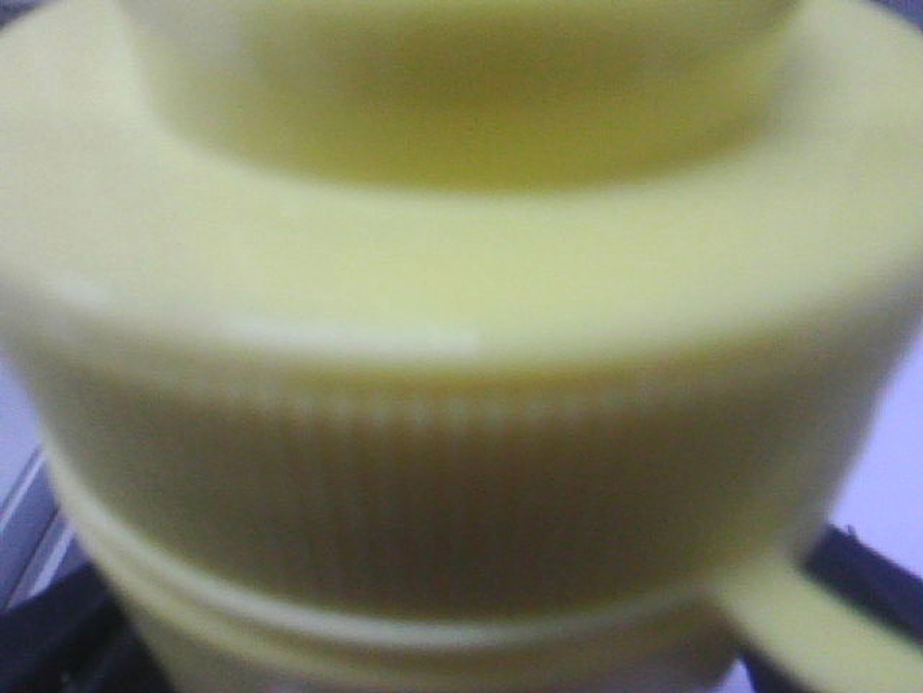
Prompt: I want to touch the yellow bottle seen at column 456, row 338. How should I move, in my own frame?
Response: Left by 3 mm, up by 24 mm and forward by 23 mm.

